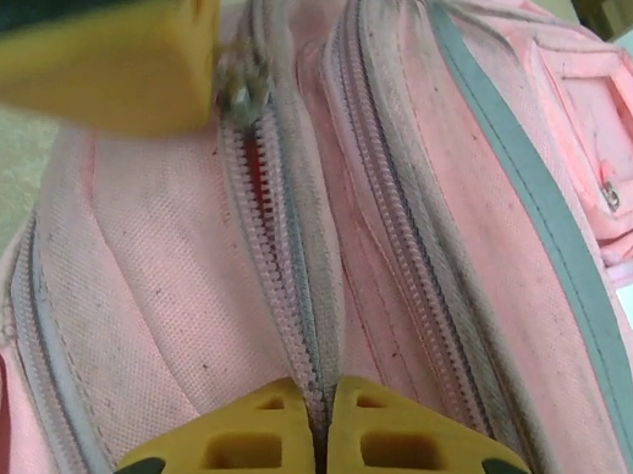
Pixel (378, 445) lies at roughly 7.3 cm from the camera.
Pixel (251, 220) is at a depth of 9.3 cm.
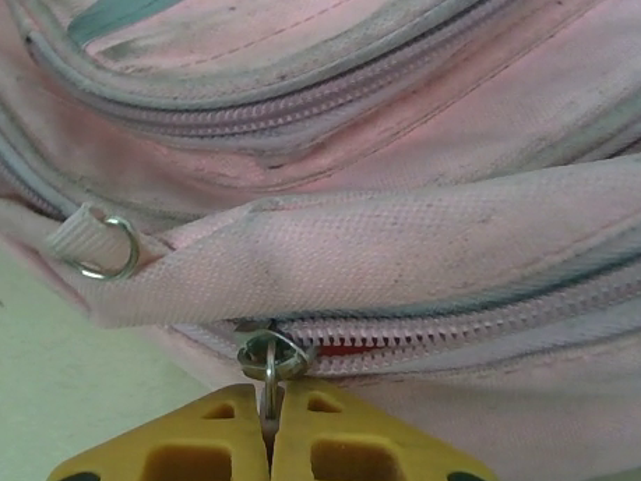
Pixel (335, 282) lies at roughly 8.3 cm from the camera.
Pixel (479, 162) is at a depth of 10.8 cm.
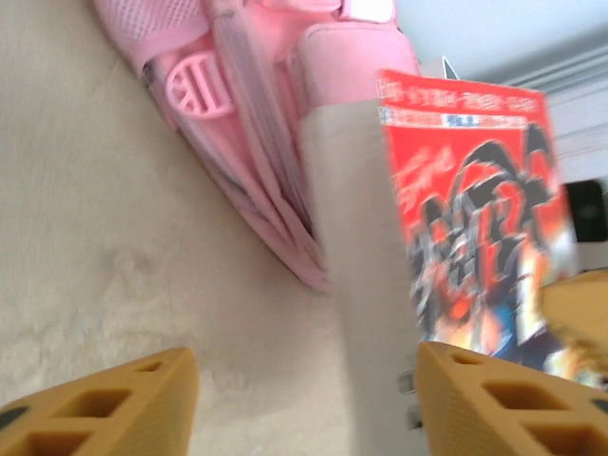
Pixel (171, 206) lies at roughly 21.5 cm from the camera.
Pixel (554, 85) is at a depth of 76.1 cm.
